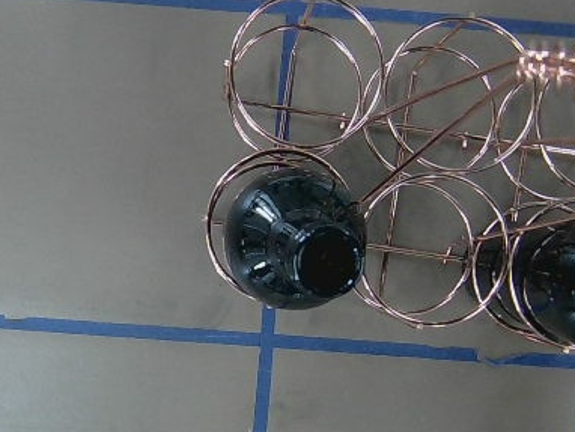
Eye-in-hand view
The surface at <563, 79> and the surface at <199, 368>: which is further from the camera? Tell me briefly.
Probably the surface at <199, 368>.
From the camera's viewpoint, is the surface at <113, 426> closer in than the surface at <346, 211>?
No
Find the real distance, not the image one, between the surface at <139, 265> and the surface at <113, 426>. Tell me briefly.
That's roughly 0.119 m.
I'd like the distance from the camera to the surface at <325, 244>. Tell me briefly.
It's about 0.252 m away.
